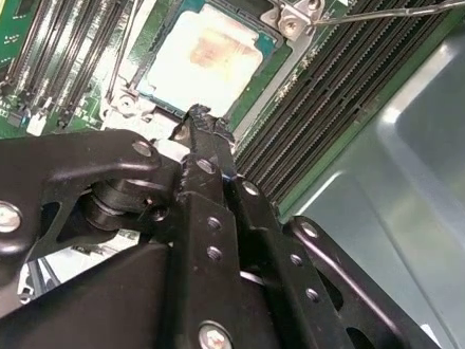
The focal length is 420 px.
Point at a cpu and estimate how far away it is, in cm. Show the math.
Position in the image: (205, 65)
Edges: (178, 108), (233, 18)
Span in pixels = √((233 − 178)² + (108 − 18)²) = 105 px
Physical span ≈ 4.8 cm
Distance from the camera = focal length × physical span ÷ span in pixels = 420 × 4.8 ÷ 105 = 19.2 cm
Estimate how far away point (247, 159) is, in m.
0.23
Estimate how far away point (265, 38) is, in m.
0.19
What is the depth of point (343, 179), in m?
0.22
